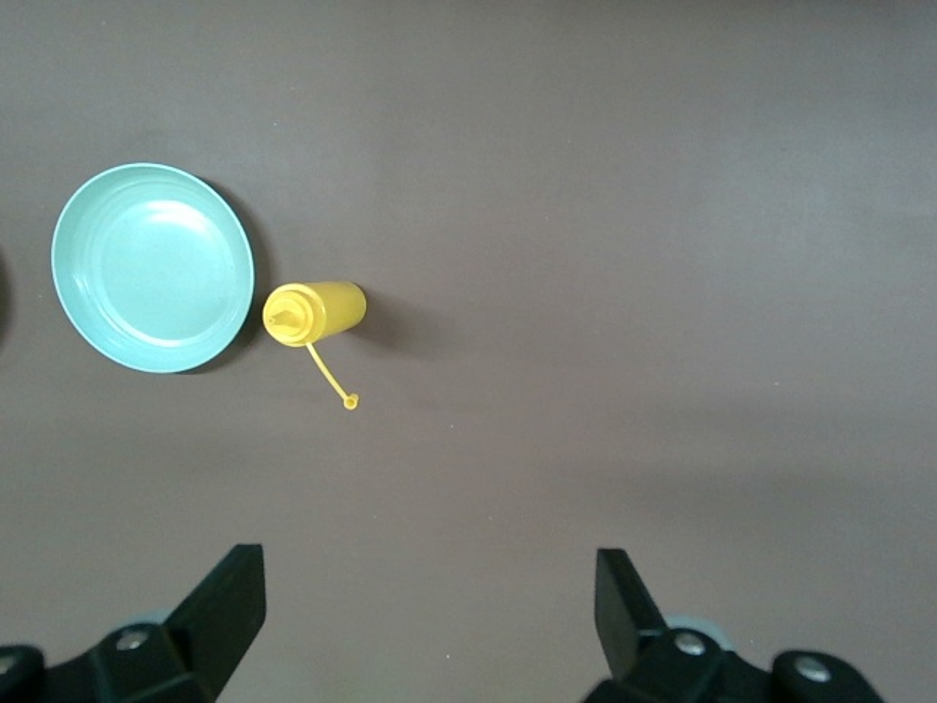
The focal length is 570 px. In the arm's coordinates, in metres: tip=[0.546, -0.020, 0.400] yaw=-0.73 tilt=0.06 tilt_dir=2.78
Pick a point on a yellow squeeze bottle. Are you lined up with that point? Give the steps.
Yellow squeeze bottle: at (303, 314)
Where the gripper would land: (479, 358)
Gap right in the image ≈ -0.123 m
Gap up in the image ≈ 0.055 m
Image right, in the arm's axes = (cos(yaw), sin(yaw)) = (cos(-0.73), sin(-0.73)) = (0.745, -0.667)
Image up, in the arm's axes = (-sin(yaw), cos(yaw)) = (0.667, 0.745)
Move = gap right × image right + gap up × image up = -0.123 × (0.745, -0.667) + 0.055 × (0.667, 0.745) = (-0.055, 0.123) m
New position = tip + move = (0.546, -0.020) + (-0.055, 0.123) = (0.491, 0.103) m
Length of the move = √((-0.055)² + 0.123²) = 0.135 m
Lined up (within 0.02 m)? 0.135 ≥ 0.02, so no
